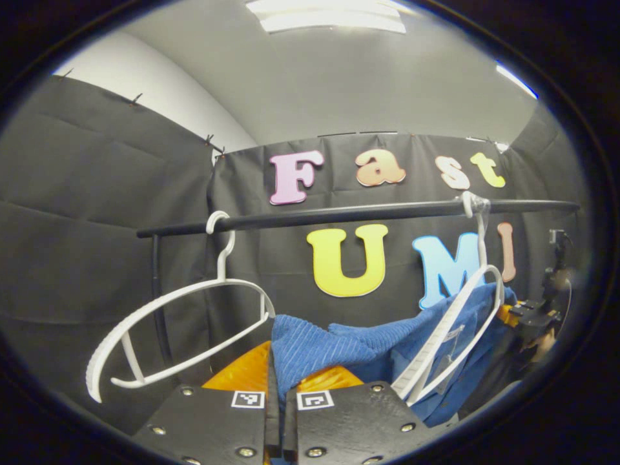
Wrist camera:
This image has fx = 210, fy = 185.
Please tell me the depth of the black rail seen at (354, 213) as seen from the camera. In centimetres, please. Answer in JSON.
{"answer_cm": 21}

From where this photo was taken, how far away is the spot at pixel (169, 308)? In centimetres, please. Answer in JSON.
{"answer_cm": 67}

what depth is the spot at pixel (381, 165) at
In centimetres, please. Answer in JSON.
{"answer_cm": 94}

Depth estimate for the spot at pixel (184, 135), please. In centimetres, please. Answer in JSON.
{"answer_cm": 90}

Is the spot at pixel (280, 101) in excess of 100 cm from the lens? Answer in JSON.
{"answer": true}

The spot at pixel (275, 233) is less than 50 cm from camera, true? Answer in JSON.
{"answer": false}

